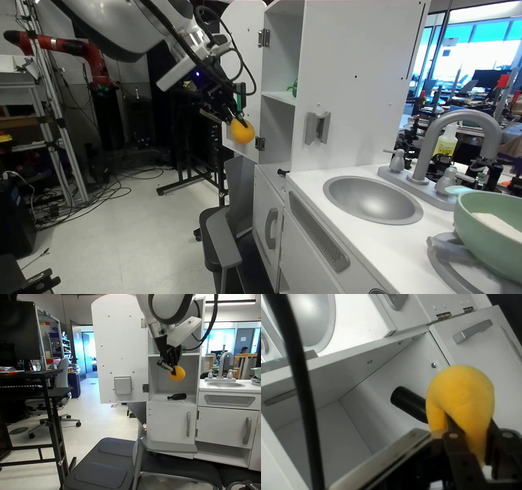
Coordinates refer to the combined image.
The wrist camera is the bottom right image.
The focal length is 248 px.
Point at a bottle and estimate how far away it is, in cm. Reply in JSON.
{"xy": [409, 403], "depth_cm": 38.7}
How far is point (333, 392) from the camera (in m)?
0.392
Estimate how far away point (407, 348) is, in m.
0.376
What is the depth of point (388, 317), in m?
0.280
